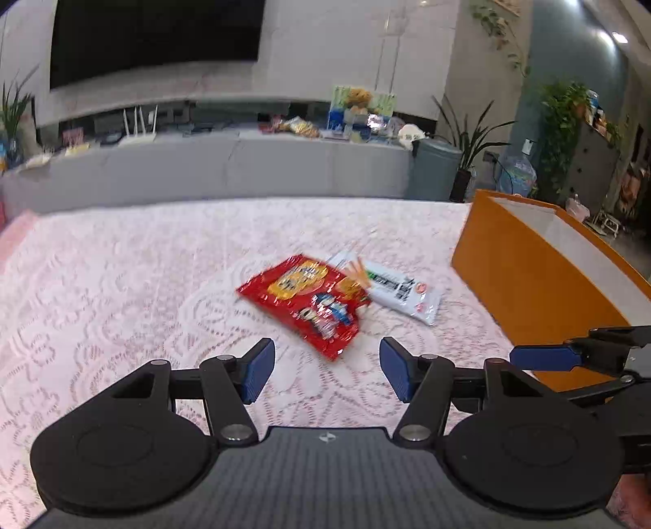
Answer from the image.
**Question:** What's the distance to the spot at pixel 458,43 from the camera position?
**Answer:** ~1391 mm

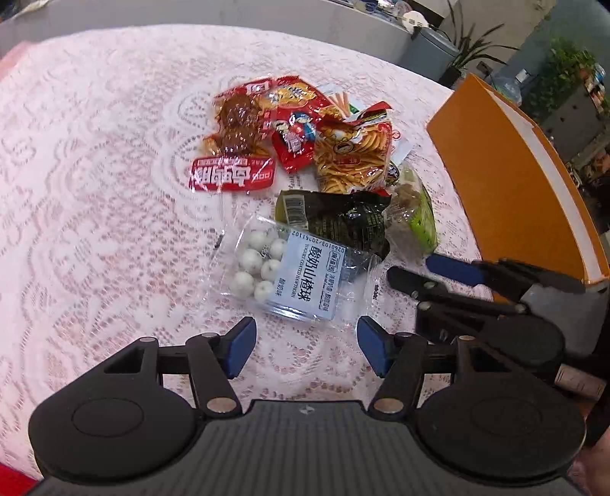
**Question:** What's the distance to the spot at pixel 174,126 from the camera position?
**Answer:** ~218 mm

